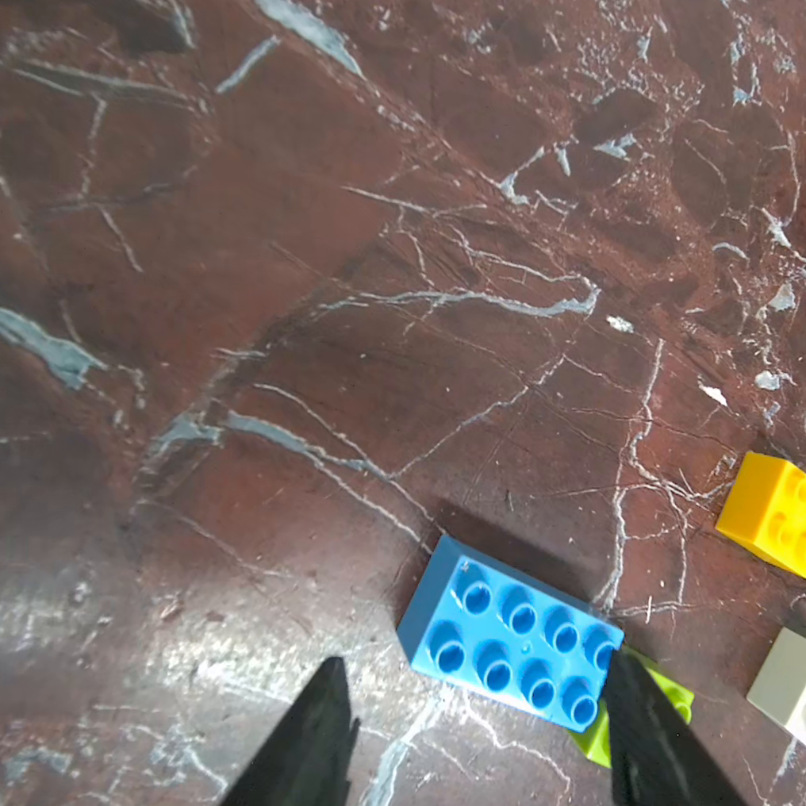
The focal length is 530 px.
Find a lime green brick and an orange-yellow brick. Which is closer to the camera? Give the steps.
Lime green brick: pixel (592, 739), depth: about 16.8 cm
Orange-yellow brick: pixel (777, 518), depth: about 19.1 cm
Compare the depths: 16.8 < 19.1
Answer: lime green brick
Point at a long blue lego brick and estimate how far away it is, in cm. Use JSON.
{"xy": [492, 630], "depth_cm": 15.3}
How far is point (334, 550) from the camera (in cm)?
15.5
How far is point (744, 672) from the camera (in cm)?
21.5
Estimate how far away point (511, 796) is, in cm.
17.9
